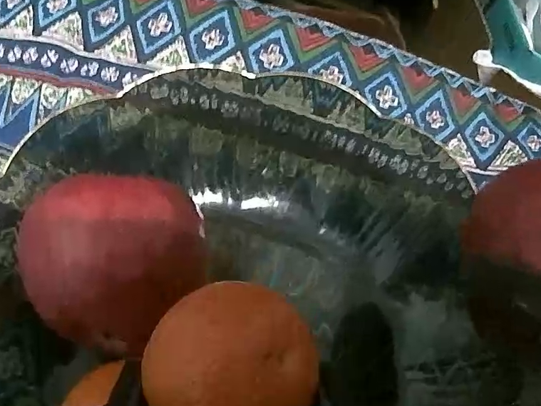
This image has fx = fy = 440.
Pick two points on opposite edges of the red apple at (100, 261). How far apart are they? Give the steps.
Real size ≈ 6.6 cm
Opposite edges: (45, 323), (172, 182)
Size in the image = √((172 - 45)² + (323 - 182)²) = 190 px
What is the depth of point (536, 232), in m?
0.101
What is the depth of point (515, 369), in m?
0.144
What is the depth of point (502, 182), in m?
0.117
